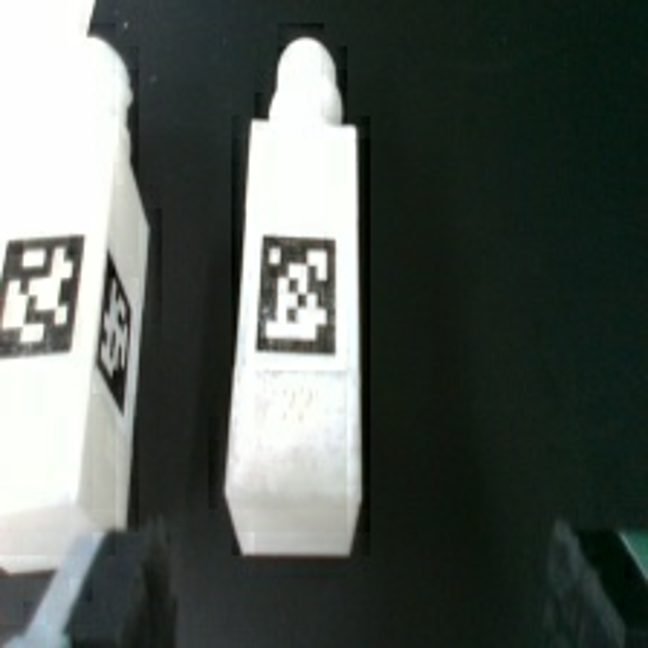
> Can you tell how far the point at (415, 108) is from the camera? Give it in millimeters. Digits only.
178
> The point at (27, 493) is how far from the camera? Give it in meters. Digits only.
0.101
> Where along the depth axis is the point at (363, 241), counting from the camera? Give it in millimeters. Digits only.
159
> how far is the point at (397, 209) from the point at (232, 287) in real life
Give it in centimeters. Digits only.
6.0
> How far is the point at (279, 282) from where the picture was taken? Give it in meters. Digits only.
0.118
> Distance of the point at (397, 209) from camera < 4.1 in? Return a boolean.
False
